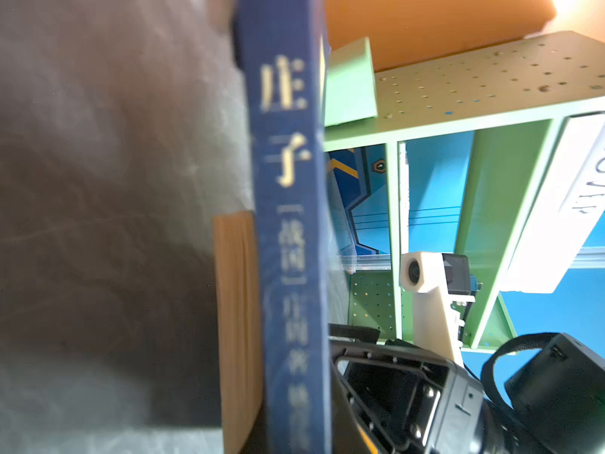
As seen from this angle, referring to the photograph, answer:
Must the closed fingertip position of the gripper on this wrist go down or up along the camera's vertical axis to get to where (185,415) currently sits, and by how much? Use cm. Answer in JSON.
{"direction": "down", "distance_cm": 4.5}

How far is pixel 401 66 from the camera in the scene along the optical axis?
0.402 metres

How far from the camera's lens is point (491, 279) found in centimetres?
41.6

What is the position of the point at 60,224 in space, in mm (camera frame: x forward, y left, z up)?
(92, 87, 1)

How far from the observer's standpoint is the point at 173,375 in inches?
5.23

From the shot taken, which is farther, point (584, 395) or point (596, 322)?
point (596, 322)

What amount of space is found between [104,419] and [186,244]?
0.078 meters

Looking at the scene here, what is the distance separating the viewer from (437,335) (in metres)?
0.202

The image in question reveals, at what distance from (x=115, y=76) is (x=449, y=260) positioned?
0.244 metres

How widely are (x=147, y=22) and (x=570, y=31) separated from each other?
1.653 ft

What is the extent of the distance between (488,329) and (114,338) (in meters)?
0.699

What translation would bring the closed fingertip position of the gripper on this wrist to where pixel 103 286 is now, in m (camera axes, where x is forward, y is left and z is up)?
(0.009, 0.081, 0.027)

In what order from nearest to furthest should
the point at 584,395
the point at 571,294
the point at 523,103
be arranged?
the point at 584,395
the point at 523,103
the point at 571,294

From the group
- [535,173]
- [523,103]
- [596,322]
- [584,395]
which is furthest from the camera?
[596,322]

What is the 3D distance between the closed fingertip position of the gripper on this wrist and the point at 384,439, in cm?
9.4

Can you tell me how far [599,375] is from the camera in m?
0.154

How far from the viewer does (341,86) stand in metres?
0.264

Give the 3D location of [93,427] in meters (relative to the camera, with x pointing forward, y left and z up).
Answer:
(0.098, 0.079, -0.071)

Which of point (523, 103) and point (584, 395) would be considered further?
point (523, 103)

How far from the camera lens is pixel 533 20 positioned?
0.344 meters

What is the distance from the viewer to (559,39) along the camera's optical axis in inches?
12.81

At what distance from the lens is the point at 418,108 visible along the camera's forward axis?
0.293m

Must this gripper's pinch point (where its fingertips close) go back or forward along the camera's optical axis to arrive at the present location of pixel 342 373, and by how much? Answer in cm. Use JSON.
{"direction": "forward", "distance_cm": 8.9}

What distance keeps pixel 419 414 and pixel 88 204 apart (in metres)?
0.196

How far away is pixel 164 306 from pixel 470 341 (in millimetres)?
628

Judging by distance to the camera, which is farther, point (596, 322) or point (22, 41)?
point (596, 322)

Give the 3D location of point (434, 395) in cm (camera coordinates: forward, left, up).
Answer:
(15.0, -7.8, -9.2)
